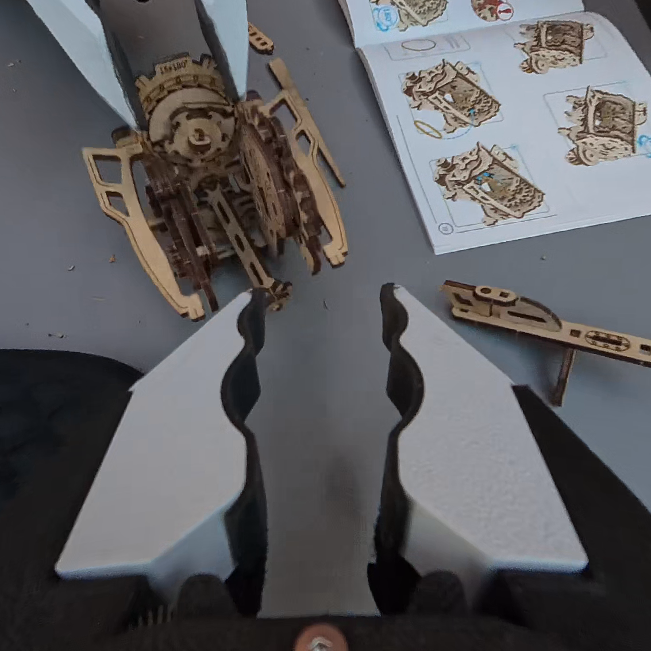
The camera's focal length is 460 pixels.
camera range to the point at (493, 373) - 0.097 m
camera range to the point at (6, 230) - 0.215 m
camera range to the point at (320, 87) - 0.257 m
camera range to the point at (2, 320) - 0.192 m
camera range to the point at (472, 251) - 0.199 m
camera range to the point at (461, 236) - 0.202 m
